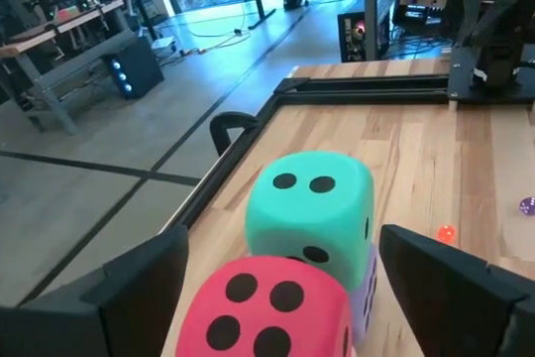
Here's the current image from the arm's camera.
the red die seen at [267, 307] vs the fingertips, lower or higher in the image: lower
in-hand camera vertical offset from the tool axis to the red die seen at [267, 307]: down by 58 mm
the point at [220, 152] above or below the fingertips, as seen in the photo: above
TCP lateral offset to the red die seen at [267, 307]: left by 6 mm
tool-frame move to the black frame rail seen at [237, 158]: left by 49 mm, down by 94 mm and forward by 430 mm
